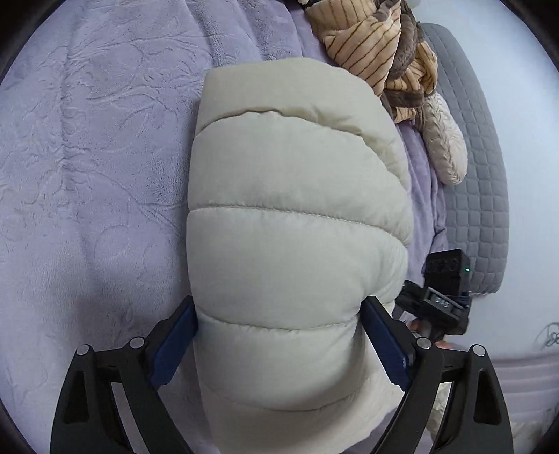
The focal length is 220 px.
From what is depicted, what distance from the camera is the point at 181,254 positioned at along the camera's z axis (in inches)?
5.33

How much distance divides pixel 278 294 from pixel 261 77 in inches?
4.60

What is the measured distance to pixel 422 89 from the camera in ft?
1.06

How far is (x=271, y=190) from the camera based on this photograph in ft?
0.29

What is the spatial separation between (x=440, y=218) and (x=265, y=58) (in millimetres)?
744

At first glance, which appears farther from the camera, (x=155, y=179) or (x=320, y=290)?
(x=155, y=179)

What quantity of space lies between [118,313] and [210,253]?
8.0cm

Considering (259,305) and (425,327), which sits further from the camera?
(425,327)

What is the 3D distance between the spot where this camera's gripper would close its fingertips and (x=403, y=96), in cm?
48.6

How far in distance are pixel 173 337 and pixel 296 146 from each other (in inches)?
4.00

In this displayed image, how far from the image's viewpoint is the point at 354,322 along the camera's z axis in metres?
0.10

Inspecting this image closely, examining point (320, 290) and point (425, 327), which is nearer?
point (320, 290)

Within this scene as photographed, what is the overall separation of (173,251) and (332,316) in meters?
0.11

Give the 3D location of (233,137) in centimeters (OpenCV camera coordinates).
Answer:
(-2.3, -4.9, 9.4)

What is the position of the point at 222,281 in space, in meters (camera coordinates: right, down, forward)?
(-0.026, 0.019, 0.092)

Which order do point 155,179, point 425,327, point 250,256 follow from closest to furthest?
point 250,256 < point 155,179 < point 425,327

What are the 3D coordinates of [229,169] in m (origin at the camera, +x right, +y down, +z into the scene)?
(-0.023, -0.031, 0.093)

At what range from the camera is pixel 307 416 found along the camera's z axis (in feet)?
0.29

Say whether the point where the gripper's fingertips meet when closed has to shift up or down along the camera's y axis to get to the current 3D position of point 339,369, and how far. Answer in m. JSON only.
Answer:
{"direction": "down", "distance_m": 0.034}

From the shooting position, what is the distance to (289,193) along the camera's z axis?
0.290ft

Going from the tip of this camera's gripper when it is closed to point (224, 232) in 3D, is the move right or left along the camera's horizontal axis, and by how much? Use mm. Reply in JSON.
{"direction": "left", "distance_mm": 25}

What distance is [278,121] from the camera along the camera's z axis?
92 mm

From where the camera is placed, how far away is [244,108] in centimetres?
9.7

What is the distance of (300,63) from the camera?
9.8 centimetres

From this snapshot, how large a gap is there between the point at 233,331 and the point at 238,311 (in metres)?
0.01

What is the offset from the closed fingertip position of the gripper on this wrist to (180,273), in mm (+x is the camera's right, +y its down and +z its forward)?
(-68, -11, 4)

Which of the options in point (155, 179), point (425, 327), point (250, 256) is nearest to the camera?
point (250, 256)
